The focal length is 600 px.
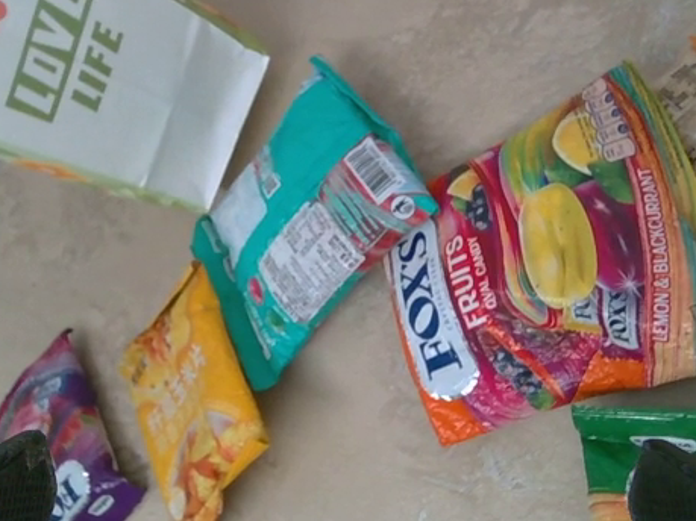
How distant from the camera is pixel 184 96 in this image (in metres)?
0.36

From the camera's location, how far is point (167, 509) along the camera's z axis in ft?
1.25

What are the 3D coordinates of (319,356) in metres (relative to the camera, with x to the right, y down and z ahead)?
(-0.017, 0.057, 0.356)

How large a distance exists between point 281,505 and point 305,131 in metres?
0.22

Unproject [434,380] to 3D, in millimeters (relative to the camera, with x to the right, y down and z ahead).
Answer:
(42, 59, 291)

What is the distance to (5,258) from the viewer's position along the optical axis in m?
0.60

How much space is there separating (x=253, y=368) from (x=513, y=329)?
158mm

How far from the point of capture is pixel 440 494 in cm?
29.8

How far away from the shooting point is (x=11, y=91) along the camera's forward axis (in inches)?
11.61

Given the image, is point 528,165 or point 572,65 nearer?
point 528,165

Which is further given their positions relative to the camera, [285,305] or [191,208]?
[191,208]

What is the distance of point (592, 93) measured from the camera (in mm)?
261

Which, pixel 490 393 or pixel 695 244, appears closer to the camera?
pixel 695 244

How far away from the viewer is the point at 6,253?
0.60 metres

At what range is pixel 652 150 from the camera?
0.797ft

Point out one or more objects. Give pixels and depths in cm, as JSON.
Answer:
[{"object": "red packet", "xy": [569, 270], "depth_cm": 24.6}, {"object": "teal packet", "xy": [296, 232], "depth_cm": 33.3}]

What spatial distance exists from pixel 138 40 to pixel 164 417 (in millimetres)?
237

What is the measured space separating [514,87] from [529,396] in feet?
0.53
